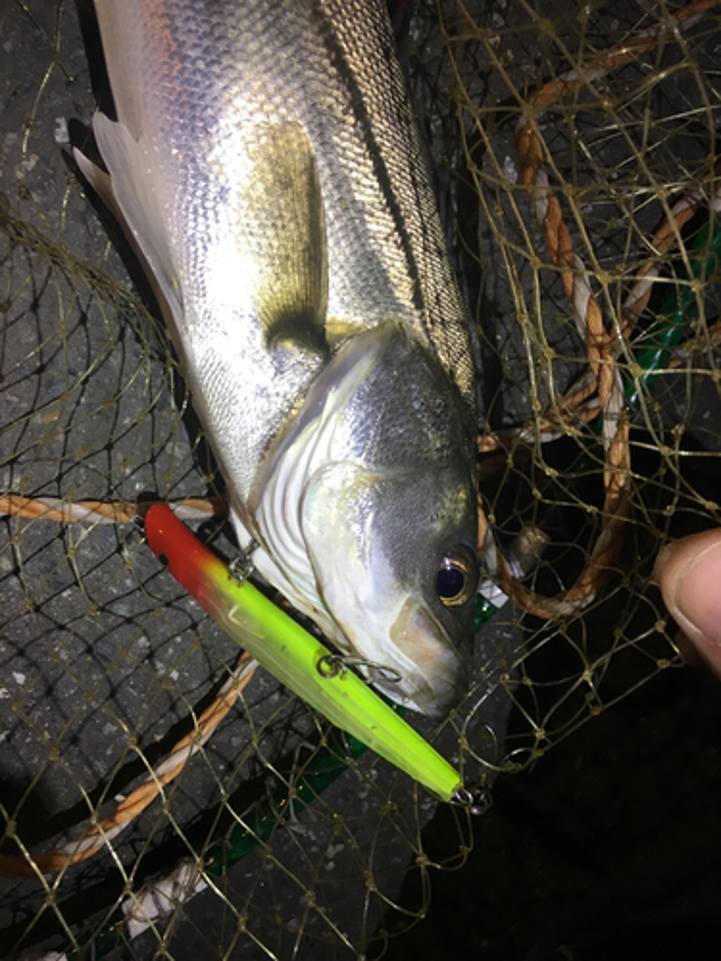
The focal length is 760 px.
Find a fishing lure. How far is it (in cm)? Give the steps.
Location: (298, 658)
Edge pixels: (145, 523), (472, 808)
Size in the image = √((472 − 145)² + (808 − 523)²) = 434 px
Real size ≈ 12.3 cm
Depth = focal length × real size ÷ size in the image = 760 × 12.3 ÷ 434 = 21.5 cm
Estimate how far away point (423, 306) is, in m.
0.209
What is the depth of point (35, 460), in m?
0.254
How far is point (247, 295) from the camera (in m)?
0.193
